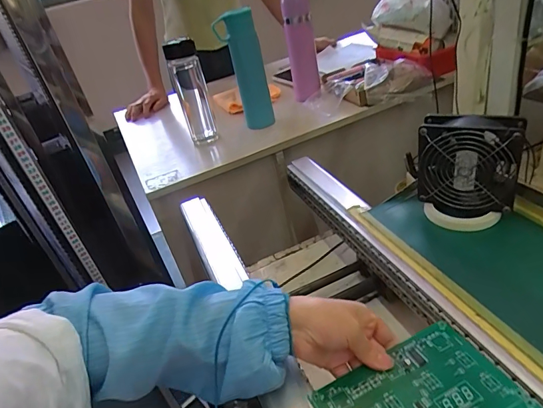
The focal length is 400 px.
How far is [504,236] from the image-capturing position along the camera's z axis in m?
0.539

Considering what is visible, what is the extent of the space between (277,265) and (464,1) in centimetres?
55.6

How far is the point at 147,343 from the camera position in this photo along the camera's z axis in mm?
370

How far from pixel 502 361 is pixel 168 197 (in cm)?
60.0

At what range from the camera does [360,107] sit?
942 mm

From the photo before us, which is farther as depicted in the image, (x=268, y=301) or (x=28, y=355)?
(x=268, y=301)

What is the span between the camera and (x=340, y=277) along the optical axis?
2.104 ft

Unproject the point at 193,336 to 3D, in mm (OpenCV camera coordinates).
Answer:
(-73, 124, 379)

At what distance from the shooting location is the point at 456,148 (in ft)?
1.756

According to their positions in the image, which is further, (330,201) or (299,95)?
(299,95)

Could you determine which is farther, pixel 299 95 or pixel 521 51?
pixel 299 95

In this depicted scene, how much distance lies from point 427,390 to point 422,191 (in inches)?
11.67

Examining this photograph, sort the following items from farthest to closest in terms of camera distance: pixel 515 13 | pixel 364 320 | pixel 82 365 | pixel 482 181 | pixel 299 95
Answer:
pixel 299 95 > pixel 515 13 > pixel 482 181 > pixel 364 320 > pixel 82 365

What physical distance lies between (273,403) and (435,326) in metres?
0.193

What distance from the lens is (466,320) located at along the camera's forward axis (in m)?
0.439

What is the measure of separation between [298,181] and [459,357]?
17.30 inches

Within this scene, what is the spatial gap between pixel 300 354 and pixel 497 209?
348 millimetres

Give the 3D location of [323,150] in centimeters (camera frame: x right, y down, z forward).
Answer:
(11.7, -12.1, 91.3)

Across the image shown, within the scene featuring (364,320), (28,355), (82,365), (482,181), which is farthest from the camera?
(482,181)

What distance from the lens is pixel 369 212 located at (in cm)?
61.5

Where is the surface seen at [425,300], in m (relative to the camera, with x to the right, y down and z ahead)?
(0.184, 0.115, 0.482)

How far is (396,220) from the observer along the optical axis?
60.4 cm

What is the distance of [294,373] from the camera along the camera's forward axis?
0.418 m
